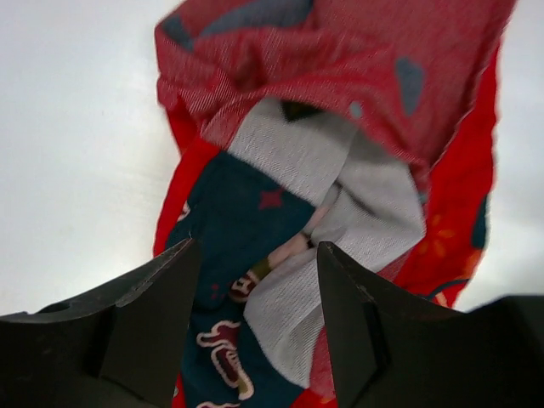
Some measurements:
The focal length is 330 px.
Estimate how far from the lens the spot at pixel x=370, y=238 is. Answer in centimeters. Looks like 24.2 centimeters.
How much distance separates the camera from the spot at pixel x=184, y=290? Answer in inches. 5.1 inches or so.
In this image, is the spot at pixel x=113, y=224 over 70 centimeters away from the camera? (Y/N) N
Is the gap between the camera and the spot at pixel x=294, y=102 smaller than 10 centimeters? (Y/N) N
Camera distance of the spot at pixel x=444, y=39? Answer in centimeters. I'd say 29.8 centimeters.
